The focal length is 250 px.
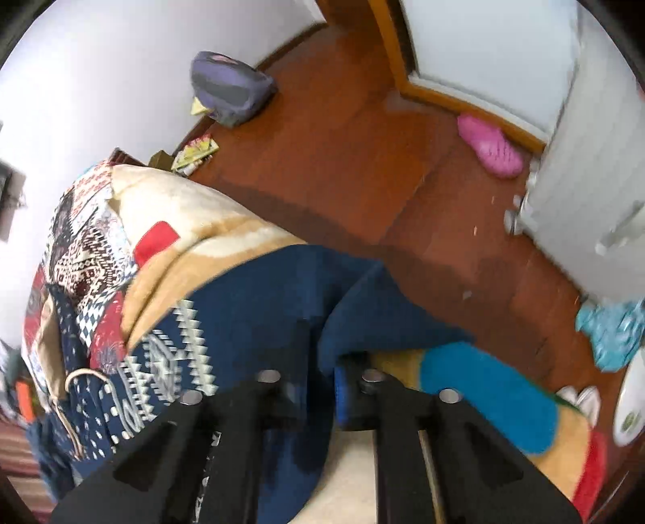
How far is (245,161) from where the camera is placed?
2.983ft

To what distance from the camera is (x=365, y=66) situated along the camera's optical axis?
838 mm

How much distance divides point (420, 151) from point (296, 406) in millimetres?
747

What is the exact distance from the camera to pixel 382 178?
0.654 m

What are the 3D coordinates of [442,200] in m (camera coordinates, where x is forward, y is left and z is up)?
(0.568, -0.333, 0.171)

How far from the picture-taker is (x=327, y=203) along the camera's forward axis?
27.61 inches

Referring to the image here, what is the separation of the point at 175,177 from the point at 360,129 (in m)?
0.614

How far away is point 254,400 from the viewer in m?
0.066

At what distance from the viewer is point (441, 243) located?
21.48 inches

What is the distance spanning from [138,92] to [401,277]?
139.7 centimetres

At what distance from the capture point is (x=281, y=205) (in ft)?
2.514

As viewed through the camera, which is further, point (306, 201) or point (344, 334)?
point (306, 201)

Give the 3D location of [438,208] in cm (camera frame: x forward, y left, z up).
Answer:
(56.8, -31.7, 14.8)

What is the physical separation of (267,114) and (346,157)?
0.522 meters

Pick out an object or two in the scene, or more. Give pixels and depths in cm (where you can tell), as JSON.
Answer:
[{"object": "pink slipper", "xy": [490, 145], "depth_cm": 50.0}, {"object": "grey bag", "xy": [230, 89], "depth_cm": 87.3}, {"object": "white cabinet", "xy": [597, 194]}]

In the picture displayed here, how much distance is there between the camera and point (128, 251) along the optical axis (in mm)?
295

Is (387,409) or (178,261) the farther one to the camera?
(178,261)
